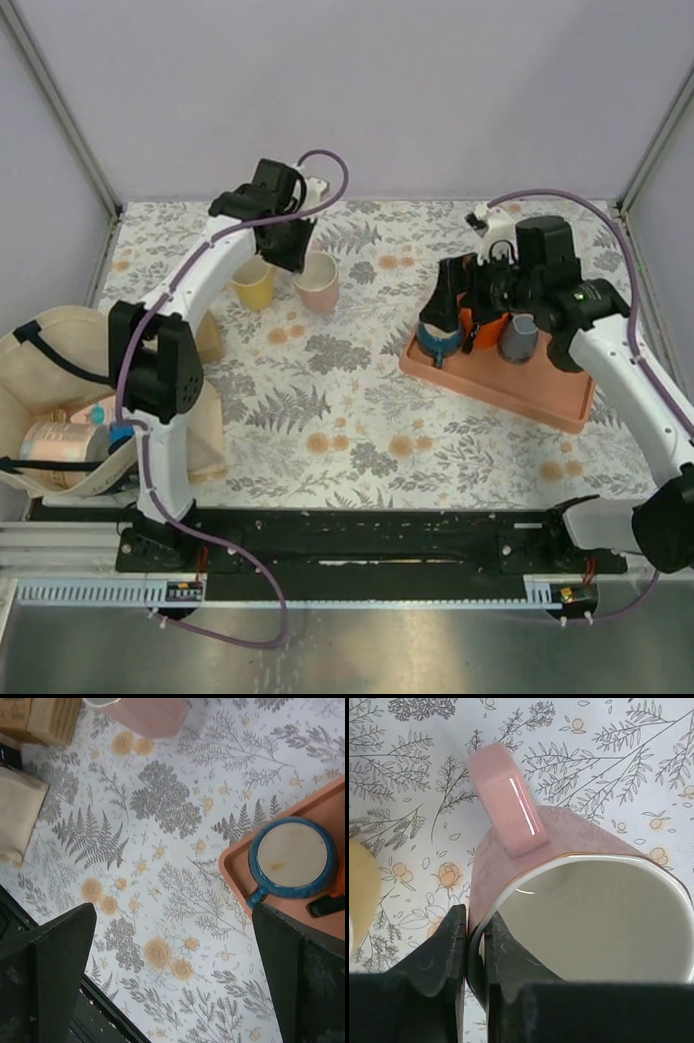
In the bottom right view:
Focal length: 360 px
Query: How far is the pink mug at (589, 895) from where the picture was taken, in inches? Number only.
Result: 7.8
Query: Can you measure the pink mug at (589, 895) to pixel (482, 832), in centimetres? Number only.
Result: 10.9
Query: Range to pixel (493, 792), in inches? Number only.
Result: 4.6
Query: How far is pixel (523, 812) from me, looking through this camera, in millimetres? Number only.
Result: 121
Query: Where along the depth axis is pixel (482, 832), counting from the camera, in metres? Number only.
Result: 0.272
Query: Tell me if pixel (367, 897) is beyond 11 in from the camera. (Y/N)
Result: N
